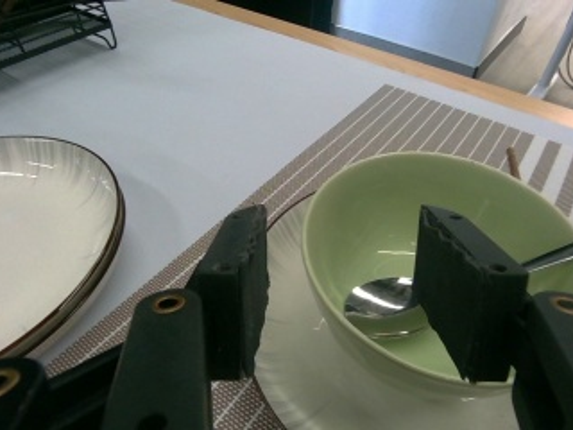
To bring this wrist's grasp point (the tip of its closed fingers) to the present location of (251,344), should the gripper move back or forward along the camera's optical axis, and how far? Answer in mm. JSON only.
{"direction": "back", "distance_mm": 31}

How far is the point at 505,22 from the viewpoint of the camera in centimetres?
171.1

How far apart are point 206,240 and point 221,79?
220mm

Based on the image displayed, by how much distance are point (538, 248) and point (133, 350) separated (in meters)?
0.184

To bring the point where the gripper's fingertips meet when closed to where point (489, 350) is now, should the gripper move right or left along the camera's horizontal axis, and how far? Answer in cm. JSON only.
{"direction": "right", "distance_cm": 2.4}

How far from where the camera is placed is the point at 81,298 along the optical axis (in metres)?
0.190

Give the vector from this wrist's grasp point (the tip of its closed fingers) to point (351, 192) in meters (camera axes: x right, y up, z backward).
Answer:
(0.018, 0.018, -0.086)

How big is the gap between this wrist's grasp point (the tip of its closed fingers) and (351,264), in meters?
0.103

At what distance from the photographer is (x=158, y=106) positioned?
37.4 centimetres

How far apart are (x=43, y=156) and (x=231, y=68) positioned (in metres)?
0.221

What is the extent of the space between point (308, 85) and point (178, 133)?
0.145 metres

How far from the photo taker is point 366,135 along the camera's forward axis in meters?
0.337

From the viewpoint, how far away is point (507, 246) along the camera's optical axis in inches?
7.50

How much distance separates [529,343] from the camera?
0.064 metres

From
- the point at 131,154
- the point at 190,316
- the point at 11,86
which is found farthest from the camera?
the point at 11,86

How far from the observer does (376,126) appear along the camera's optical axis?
347 millimetres

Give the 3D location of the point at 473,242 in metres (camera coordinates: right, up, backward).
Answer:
(0.040, -0.006, -0.082)

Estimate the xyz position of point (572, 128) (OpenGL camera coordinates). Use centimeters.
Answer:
(28.5, 8.7, -37.0)

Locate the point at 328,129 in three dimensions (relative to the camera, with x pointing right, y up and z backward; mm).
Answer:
(38, 76, -344)

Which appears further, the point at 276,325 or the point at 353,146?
the point at 353,146

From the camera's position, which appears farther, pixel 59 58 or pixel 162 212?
pixel 59 58

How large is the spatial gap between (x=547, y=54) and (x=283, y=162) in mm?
2175

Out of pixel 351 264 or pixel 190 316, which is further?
pixel 351 264

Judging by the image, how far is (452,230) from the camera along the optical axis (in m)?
0.088

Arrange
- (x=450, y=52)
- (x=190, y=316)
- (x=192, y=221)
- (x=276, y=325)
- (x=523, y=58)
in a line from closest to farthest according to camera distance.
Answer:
1. (x=190, y=316)
2. (x=276, y=325)
3. (x=192, y=221)
4. (x=450, y=52)
5. (x=523, y=58)

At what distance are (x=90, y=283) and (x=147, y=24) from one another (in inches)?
17.08

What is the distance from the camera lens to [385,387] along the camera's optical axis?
183mm
